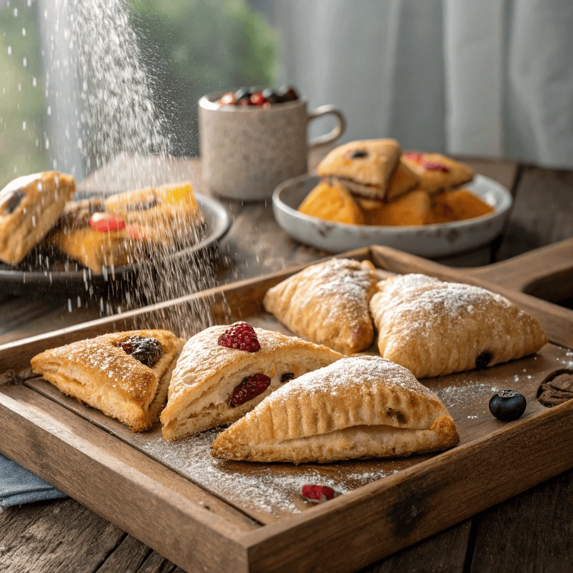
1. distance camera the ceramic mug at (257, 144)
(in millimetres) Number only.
943
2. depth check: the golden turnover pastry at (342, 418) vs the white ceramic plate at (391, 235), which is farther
white ceramic plate
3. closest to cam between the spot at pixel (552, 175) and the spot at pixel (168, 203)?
spot at pixel (168, 203)
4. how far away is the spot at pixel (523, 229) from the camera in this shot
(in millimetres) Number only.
928
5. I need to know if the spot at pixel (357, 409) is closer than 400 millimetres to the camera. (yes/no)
No.
